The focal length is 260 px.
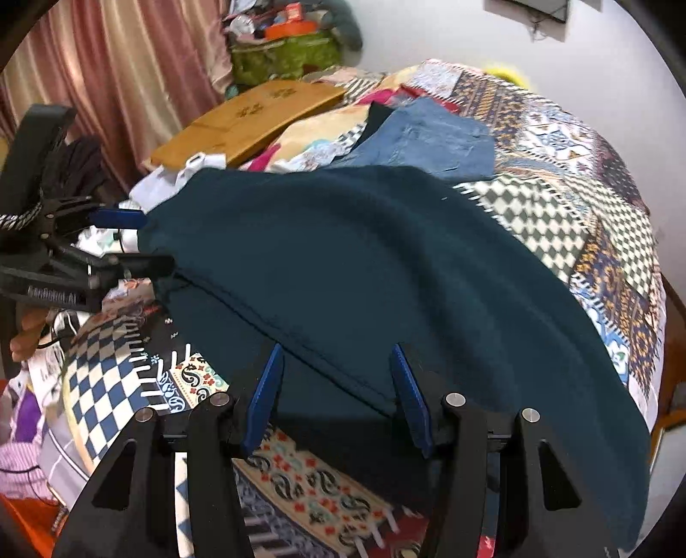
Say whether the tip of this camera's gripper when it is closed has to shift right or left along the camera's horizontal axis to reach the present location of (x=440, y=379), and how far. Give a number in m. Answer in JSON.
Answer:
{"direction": "right", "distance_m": 0.037}

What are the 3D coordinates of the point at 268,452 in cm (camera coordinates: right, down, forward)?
(-2.9, 7.4, 9.8)

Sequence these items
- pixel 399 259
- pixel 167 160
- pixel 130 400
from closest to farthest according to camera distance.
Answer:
pixel 130 400 → pixel 399 259 → pixel 167 160

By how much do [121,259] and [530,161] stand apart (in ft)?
1.777

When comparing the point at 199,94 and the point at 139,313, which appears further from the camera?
the point at 199,94

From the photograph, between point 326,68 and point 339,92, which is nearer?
point 339,92

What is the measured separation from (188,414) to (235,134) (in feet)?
2.046

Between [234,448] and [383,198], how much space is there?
19.6 cm

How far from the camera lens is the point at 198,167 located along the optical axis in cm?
42.2

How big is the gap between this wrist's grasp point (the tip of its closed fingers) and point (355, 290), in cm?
4.7

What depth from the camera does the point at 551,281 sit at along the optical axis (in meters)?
0.166

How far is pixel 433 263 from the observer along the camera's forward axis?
0.158 meters

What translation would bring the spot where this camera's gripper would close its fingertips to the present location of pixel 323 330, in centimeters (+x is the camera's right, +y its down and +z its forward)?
(-0.7, -1.2, 1.2)

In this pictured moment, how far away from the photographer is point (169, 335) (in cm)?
14.6

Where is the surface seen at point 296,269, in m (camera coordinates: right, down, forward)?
(-0.026, -0.011, 0.178)

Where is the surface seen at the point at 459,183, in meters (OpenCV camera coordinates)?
(0.141, -0.114, 0.259)

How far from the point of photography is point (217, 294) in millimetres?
166

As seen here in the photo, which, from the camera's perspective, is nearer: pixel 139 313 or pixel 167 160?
pixel 139 313

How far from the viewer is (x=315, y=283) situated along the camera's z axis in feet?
0.547

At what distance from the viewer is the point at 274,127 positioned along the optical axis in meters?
0.520

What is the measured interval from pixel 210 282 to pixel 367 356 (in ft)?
0.400

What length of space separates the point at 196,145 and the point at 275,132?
0.671 ft

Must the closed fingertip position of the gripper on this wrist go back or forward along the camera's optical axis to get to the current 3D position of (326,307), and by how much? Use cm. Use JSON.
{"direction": "forward", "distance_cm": 2.3}

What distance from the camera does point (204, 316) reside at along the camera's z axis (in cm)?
15.5

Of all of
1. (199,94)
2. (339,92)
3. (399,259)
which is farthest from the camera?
(199,94)

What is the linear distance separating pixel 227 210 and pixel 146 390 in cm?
20.3

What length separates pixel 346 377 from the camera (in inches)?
4.81
